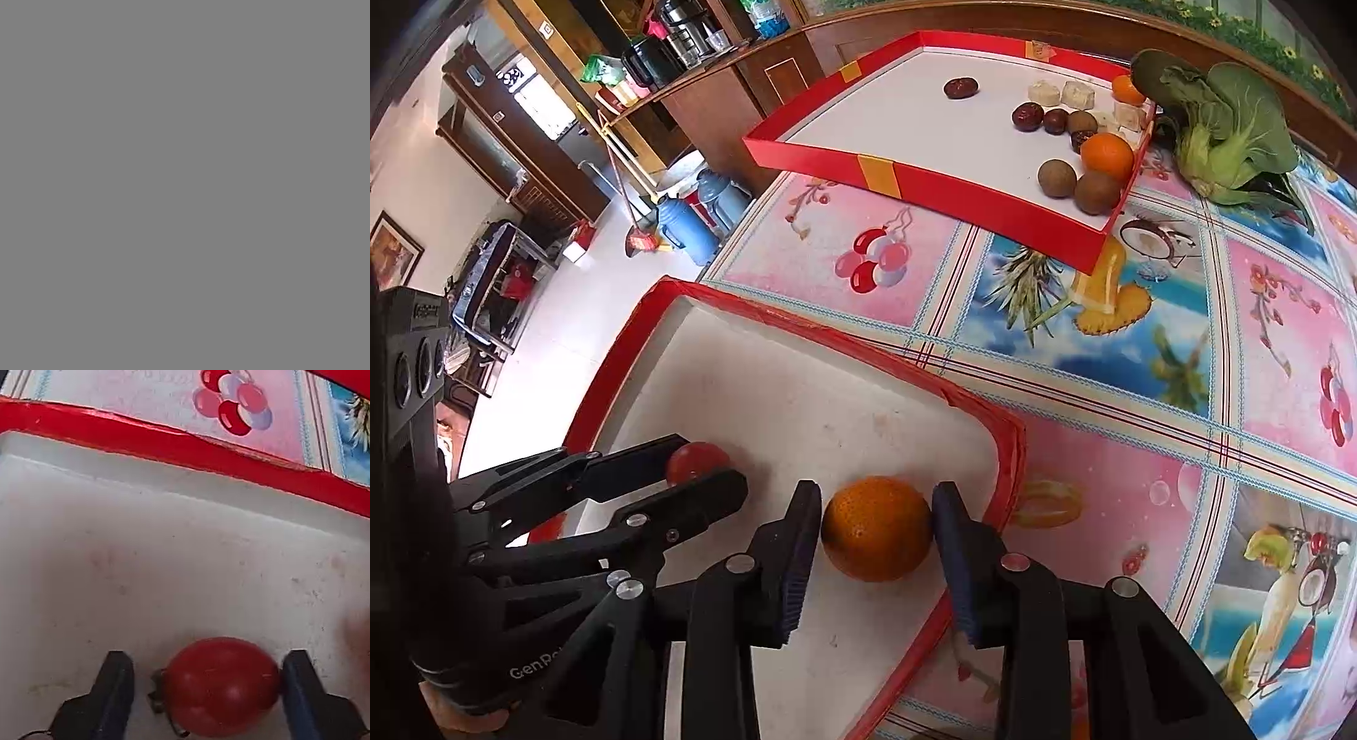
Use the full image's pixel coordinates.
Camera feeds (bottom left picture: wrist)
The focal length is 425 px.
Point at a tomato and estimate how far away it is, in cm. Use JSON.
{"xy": [221, 686], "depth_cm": 10.6}
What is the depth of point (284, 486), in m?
0.154
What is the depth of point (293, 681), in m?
0.104
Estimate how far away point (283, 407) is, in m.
0.206
